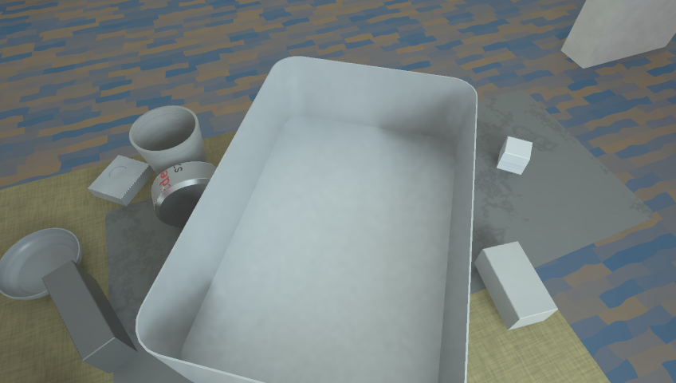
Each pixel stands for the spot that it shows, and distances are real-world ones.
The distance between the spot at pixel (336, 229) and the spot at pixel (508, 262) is 19.6cm.
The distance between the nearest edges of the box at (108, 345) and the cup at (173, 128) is 12.7cm.
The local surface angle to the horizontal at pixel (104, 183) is 0 deg.
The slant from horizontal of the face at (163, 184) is 29 deg.
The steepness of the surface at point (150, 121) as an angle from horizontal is 83 deg.
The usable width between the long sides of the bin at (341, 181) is 25.4cm.
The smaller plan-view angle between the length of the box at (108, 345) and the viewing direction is 42 deg.
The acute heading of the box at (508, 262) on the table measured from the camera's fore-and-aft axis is 13 deg.
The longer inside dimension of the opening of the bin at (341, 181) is 38.2cm.
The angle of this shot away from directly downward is 37 deg.
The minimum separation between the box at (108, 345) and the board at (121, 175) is 10.1cm.
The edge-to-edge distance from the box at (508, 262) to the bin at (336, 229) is 2.9cm.
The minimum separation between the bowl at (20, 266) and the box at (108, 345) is 0.7cm.
